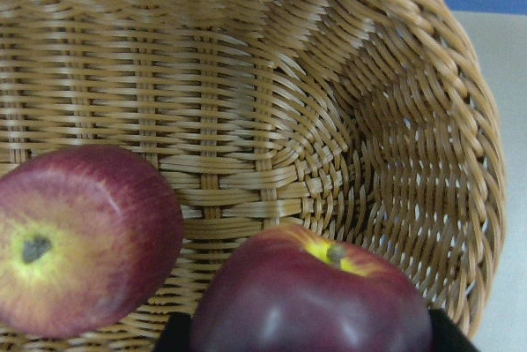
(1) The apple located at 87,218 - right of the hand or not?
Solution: nope
